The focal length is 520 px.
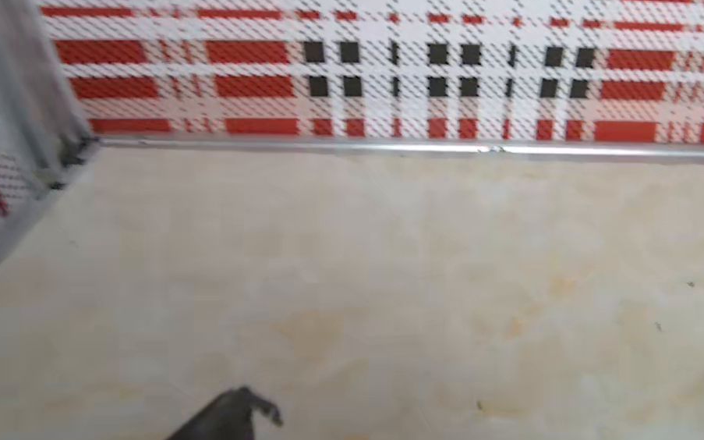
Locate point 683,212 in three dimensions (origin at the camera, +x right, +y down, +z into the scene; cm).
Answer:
(28.0, -0.1, 39.8)

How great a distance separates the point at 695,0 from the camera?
15.41 inches

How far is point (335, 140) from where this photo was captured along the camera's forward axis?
1.754 feet

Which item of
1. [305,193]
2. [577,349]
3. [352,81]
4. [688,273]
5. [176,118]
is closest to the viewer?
[577,349]

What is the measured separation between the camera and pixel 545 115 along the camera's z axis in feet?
1.62

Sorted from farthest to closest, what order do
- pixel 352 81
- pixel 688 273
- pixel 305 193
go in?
pixel 352 81 > pixel 305 193 > pixel 688 273

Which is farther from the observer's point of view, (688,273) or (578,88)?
(578,88)

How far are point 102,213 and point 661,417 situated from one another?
1.397 feet

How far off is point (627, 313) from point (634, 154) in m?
0.19

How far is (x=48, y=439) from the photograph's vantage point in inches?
13.83

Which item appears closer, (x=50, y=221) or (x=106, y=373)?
(x=106, y=373)

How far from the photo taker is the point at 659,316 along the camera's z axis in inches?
13.31

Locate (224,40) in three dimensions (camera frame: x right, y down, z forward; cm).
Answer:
(-10.7, -15.0, 48.8)

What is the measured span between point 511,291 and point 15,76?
42.4cm

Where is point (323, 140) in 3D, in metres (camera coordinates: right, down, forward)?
(-0.024, -0.074, 0.533)

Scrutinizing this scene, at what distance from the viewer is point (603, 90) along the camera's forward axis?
466 millimetres

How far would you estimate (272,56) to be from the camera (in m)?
0.49

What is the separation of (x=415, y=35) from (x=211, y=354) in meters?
0.28

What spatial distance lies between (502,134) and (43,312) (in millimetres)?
377

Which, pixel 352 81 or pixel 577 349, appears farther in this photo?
pixel 352 81

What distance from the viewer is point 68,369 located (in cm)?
38.1

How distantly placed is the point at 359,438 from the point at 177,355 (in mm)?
126

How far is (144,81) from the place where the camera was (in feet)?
1.73
